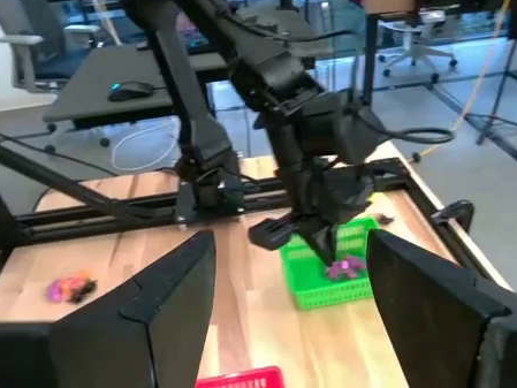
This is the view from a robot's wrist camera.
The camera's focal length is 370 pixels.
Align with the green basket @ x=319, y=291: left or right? right
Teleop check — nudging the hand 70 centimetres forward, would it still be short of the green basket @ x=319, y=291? no
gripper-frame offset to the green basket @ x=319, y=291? right 6.6 centimetres / down 25.8 centimetres / forward 31.6 centimetres
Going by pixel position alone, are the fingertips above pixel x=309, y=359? yes
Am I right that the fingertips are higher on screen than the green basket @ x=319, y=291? yes
